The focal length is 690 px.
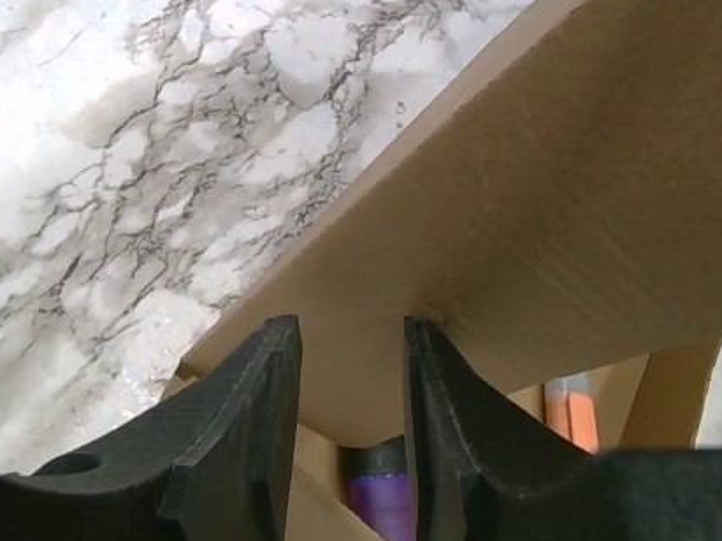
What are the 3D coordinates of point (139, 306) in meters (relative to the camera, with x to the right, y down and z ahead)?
(-0.088, 0.014, 0.277)

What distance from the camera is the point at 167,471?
0.072 metres

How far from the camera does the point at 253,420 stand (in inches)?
4.38

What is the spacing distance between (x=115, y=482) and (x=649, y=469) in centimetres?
5.1

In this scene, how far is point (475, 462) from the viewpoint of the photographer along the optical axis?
0.075 m

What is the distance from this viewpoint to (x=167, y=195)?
30.5 cm

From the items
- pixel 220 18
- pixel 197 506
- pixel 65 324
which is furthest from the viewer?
pixel 220 18

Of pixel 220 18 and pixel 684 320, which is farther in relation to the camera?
pixel 220 18

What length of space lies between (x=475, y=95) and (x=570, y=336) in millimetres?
54

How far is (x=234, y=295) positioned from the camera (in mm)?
297

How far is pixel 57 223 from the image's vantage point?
27.7 cm

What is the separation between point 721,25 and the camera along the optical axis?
0.076m

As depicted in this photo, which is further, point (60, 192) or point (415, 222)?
point (60, 192)

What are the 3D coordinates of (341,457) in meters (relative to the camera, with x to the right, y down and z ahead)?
(-0.008, 0.075, 0.279)

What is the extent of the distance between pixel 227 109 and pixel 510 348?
9.48 inches

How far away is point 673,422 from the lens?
319mm

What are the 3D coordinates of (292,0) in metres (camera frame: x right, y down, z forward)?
(-0.040, -0.158, 0.398)

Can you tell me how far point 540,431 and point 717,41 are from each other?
52 millimetres

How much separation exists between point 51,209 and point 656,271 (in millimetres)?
244

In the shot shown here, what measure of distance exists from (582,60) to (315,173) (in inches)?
10.41

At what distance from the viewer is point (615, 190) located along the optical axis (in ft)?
0.327

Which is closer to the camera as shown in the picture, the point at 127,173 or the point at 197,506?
the point at 197,506

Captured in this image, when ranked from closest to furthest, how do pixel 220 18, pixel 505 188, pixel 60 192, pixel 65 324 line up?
pixel 505 188 → pixel 65 324 → pixel 60 192 → pixel 220 18
